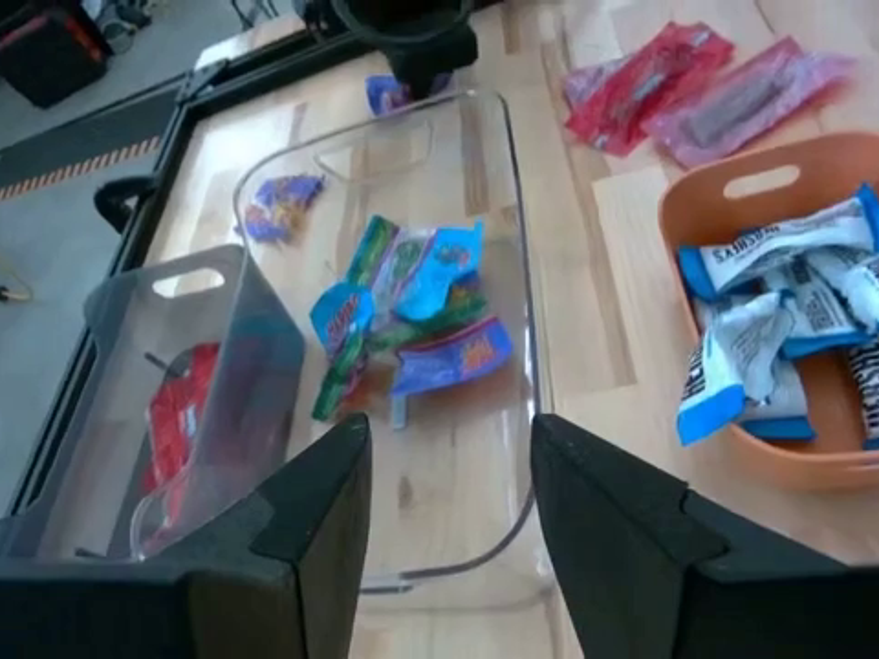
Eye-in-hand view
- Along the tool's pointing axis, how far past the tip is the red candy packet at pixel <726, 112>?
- roughly 12 in
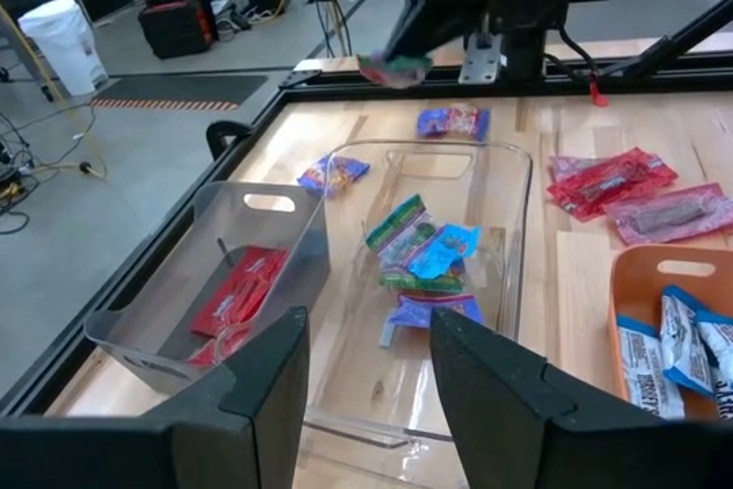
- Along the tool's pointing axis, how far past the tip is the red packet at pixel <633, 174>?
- roughly 13 in
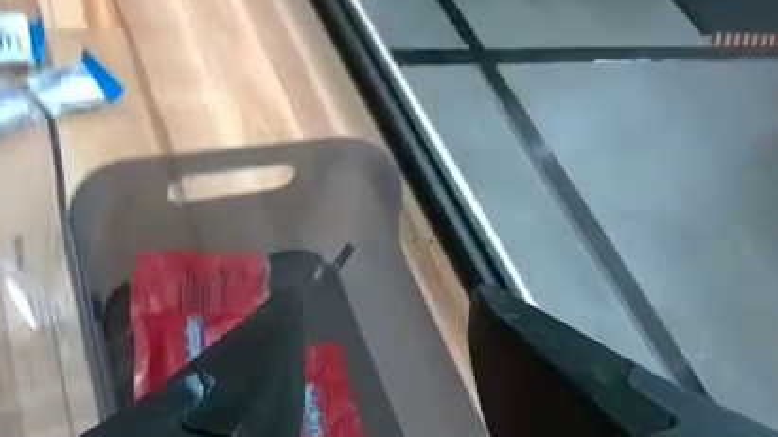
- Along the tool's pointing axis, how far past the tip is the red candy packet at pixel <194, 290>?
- roughly 6 in
